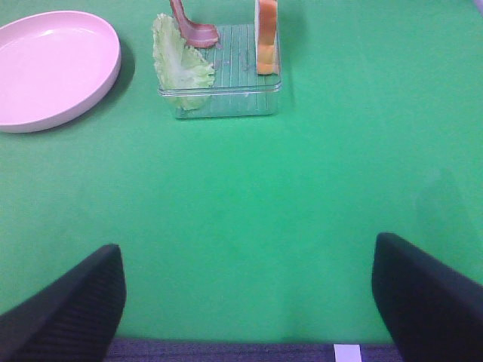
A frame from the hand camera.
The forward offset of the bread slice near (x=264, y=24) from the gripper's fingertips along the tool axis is 33 centimeters.
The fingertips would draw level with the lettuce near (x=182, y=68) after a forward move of 37 centimeters.
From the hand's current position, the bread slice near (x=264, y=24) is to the right.
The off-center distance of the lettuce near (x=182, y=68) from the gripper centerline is 6 centimeters to the left.
